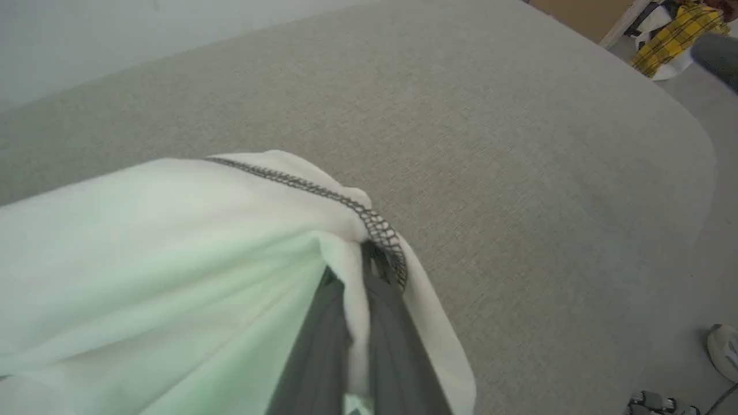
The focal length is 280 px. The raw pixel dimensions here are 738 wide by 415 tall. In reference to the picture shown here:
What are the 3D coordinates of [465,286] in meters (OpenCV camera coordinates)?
(0.064, 0.055, 0.185)

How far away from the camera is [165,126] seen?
228 millimetres

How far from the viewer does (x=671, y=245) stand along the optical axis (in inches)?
9.14

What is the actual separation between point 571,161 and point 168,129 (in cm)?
36.0

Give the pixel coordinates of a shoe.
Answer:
(723, 352)

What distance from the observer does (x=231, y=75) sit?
0.915 ft

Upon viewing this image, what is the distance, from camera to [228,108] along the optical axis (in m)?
0.25

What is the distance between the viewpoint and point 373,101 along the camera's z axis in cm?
27.1

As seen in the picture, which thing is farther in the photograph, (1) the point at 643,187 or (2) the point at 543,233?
(1) the point at 643,187

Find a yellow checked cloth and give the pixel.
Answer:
(675, 34)

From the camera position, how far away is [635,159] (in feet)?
0.94

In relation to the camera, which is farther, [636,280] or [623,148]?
[623,148]

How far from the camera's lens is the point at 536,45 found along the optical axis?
40.6cm

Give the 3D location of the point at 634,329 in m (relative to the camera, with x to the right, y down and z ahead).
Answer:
(0.187, 0.088, 0.189)

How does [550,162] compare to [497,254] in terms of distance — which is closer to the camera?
[497,254]

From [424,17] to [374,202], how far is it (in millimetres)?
357

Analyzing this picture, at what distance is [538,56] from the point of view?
15.06 inches

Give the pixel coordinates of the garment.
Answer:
(144, 260)

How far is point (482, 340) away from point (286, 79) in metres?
0.28

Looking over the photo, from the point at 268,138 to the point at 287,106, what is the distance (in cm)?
4.3
